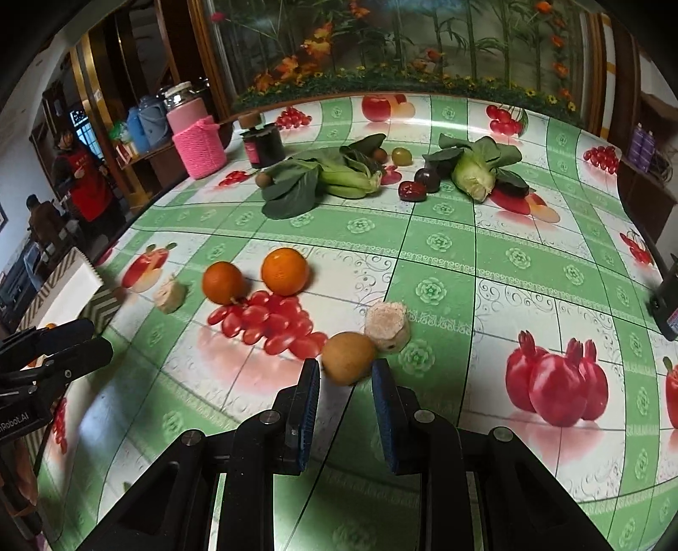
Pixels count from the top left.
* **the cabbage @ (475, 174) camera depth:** 0.207 m
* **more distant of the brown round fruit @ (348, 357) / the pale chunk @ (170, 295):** the pale chunk
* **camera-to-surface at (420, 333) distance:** 0.148 m
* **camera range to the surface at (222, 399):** 0.138 m
